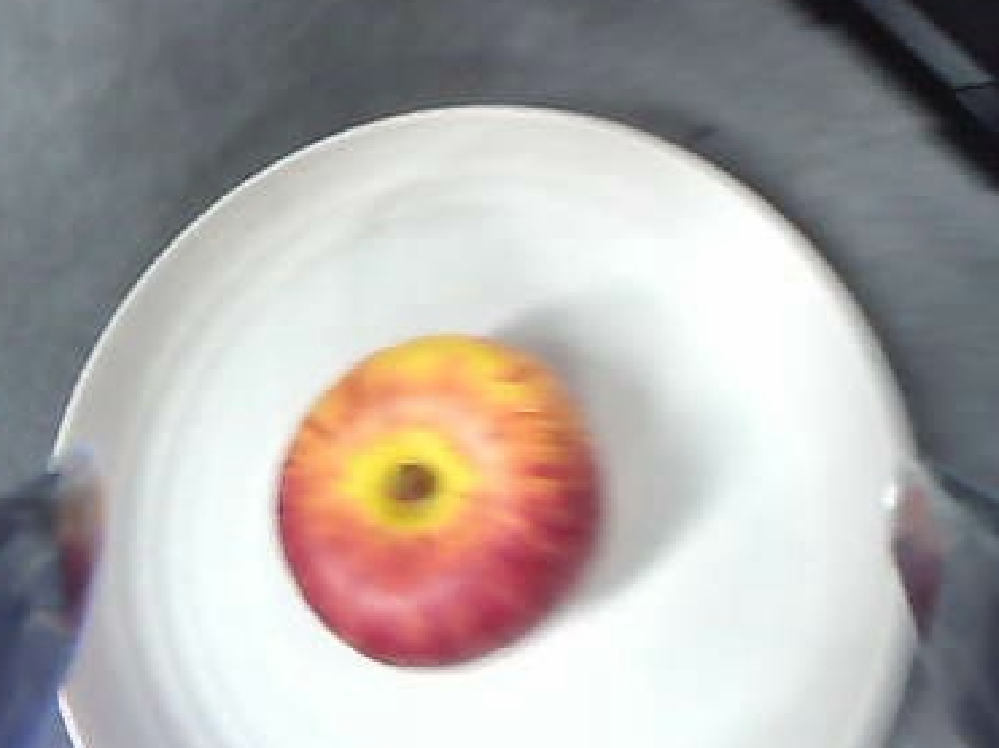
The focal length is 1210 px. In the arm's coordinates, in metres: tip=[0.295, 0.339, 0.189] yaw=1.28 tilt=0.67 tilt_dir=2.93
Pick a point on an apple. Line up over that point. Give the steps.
Apple: at (437, 496)
Spot straight below the gripper: (530, 548)
Gap right in the picture: about -0.019 m
Gap up in the picture: about 0.010 m
Picture right, in the arm's axes = (cos(yaw), sin(yaw)) = (cos(1.28), sin(1.28)) = (0.287, 0.958)
Picture up, in the arm's axes = (-sin(yaw), cos(yaw)) = (-0.958, 0.287)
Move = gap right * picture right + gap up * picture up = -0.019 * (0.287, 0.958) + 0.010 * (-0.958, 0.287) = (-0.015, -0.015) m
Target = tip + move = (0.295, 0.339) + (-0.015, -0.015) = (0.280, 0.324) m
Distance to move = sqrt((-0.015)^2 + (-0.015)^2) = 0.021 m
Already lined up (within 0.02 m)? 0.021 >= 0.02, so no
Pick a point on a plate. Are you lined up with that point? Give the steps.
Plate: at (698, 313)
Spot straight below the gripper: (530, 548)
Gap right in the picture: about 0.040 m
Gap up in the picture: about 0.060 m
Picture right, in the arm's axes = (cos(yaw), sin(yaw)) = (cos(1.28), sin(1.28)) = (0.287, 0.958)
Picture up, in the arm's axes = (-sin(yaw), cos(yaw)) = (-0.958, 0.287)
Move = gap right * picture right + gap up * picture up = 0.040 * (0.287, 0.958) + 0.060 * (-0.958, 0.287) = (-0.046, 0.056) m
Target = tip + move = (0.295, 0.339) + (-0.046, 0.056) = (0.249, 0.395) m
Distance to move = sqrt((-0.046)^2 + 0.056^2) = 0.072 m
Lined up (within 0.02 m)? 0.072 >= 0.02, so no
